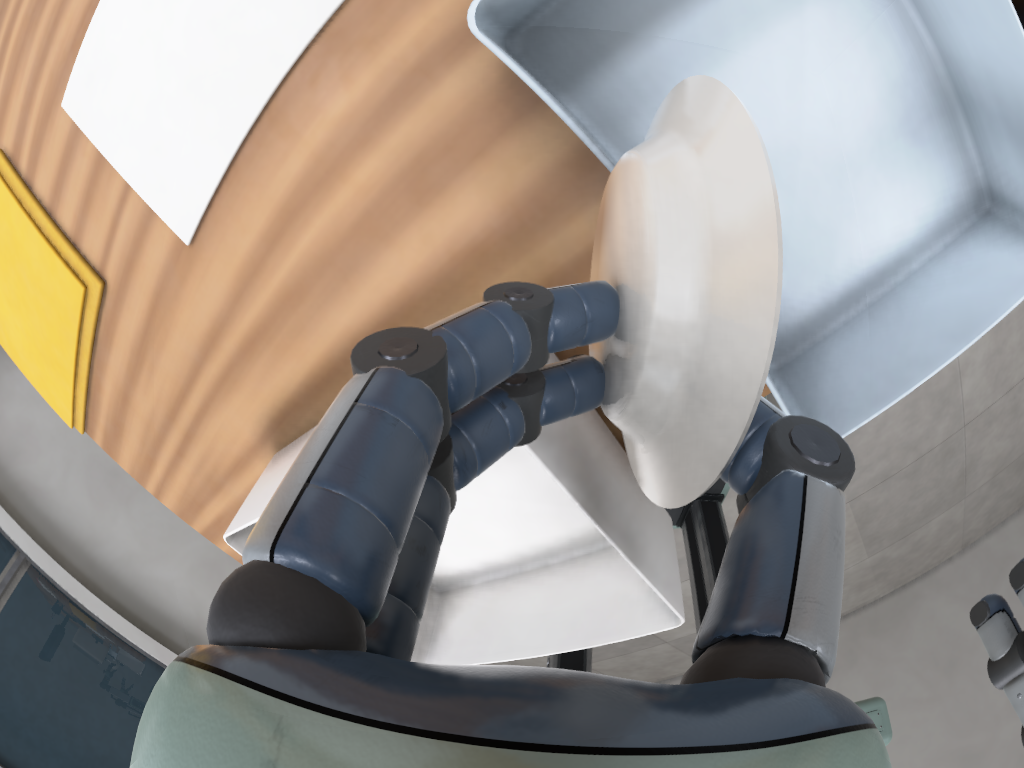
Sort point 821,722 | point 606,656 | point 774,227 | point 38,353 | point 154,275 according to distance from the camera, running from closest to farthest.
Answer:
1. point 821,722
2. point 774,227
3. point 154,275
4. point 38,353
5. point 606,656

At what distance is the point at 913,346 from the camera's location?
19.9 centimetres

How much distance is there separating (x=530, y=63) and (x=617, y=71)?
4.7cm

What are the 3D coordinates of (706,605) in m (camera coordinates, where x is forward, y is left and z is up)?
(0.883, -0.439, -0.500)

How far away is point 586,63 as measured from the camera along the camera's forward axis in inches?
7.83

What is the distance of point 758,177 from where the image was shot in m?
0.065

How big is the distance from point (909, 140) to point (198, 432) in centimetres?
66.9

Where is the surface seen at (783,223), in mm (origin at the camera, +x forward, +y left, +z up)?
(232, -165, 98)

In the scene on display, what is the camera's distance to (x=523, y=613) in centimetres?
41.4

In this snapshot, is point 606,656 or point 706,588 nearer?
point 706,588

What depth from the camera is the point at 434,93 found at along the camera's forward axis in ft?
0.718

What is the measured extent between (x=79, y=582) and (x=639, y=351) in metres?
2.545

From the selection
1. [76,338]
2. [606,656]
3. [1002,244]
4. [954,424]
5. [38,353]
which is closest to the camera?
[1002,244]

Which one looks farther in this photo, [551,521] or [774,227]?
[551,521]

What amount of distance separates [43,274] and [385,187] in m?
0.438

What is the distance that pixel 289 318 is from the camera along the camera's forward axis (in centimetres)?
31.7

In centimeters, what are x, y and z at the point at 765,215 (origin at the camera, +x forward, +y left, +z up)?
(6.4, -4.2, 2.8)

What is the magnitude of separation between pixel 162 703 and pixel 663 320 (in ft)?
0.316

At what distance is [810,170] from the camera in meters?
0.210

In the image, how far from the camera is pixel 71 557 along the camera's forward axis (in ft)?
4.322

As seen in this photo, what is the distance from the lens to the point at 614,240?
116 millimetres

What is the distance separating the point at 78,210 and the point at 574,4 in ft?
1.493

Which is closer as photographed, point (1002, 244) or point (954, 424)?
point (1002, 244)
